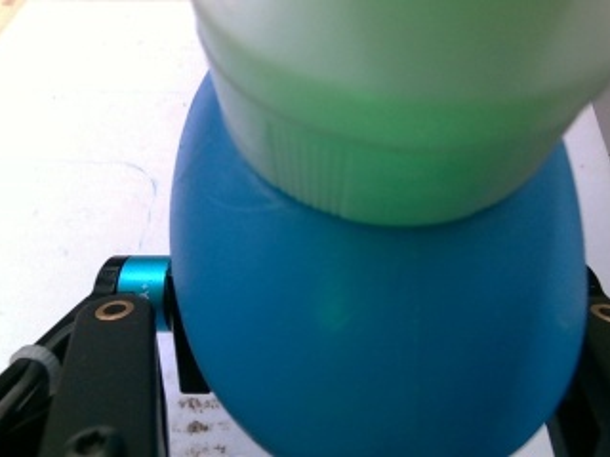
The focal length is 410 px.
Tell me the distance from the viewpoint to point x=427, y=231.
6.3 cm
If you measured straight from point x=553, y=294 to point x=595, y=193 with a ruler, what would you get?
25.2 cm
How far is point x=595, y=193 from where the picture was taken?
26.6 cm
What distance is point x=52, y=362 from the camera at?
6.9 cm
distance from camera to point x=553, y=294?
6.4 cm
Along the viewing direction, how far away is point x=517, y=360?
6.1 cm
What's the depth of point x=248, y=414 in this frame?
6.3 cm
